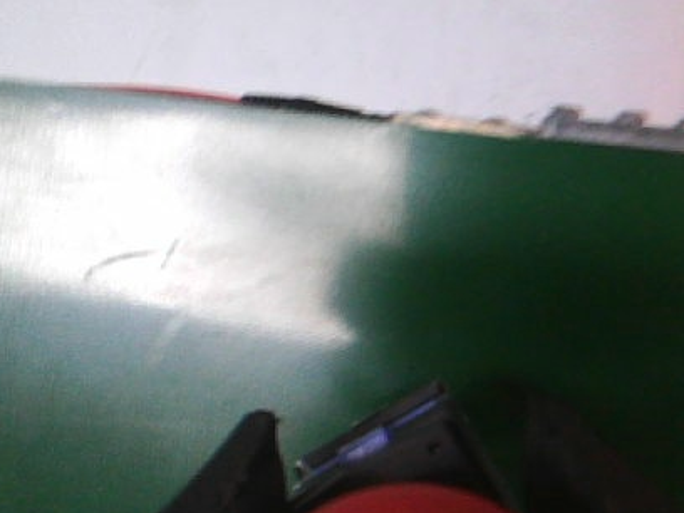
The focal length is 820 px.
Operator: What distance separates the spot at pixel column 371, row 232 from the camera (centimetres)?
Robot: Approximately 18 centimetres.
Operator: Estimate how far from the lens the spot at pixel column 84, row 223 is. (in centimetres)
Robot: Looks like 18 centimetres.
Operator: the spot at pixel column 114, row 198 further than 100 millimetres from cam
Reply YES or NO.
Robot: YES
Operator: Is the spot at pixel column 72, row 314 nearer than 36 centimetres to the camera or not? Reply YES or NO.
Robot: YES
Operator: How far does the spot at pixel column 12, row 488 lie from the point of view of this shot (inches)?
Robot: I'd say 7 inches.
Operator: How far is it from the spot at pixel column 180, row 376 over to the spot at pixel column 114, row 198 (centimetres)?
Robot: About 4 centimetres apart.
